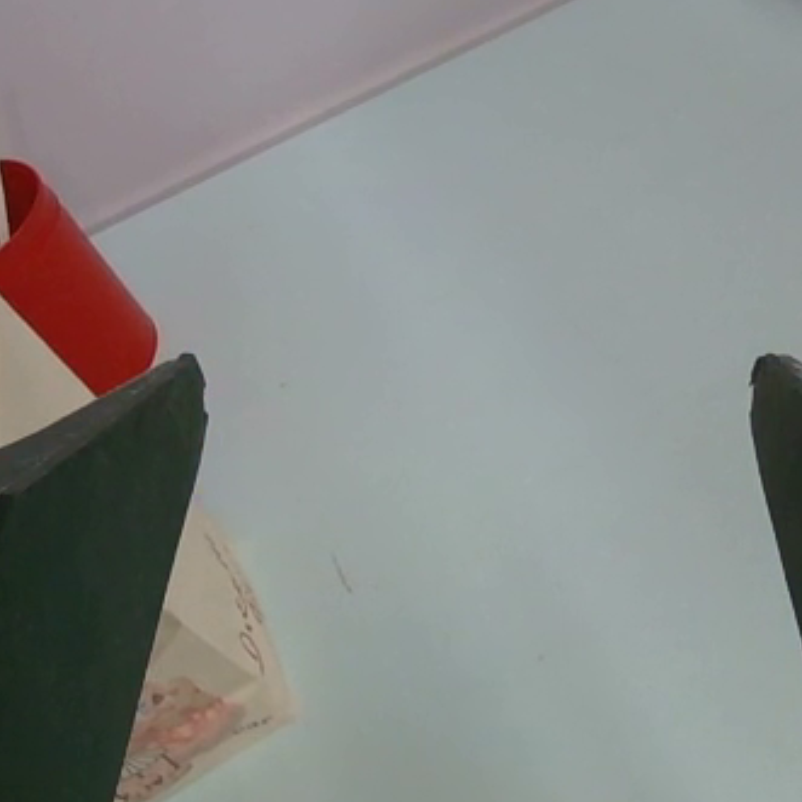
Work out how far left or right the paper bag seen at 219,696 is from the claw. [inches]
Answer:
It's 4.7 in to the left.
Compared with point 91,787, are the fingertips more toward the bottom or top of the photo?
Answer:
The fingertips are nearer the top of the photo than point 91,787.
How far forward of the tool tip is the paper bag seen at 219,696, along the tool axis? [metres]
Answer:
0.043 m in the pointing direction.
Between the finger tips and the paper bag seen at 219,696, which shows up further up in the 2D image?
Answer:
In the 2D image, the finger tips appear further up.
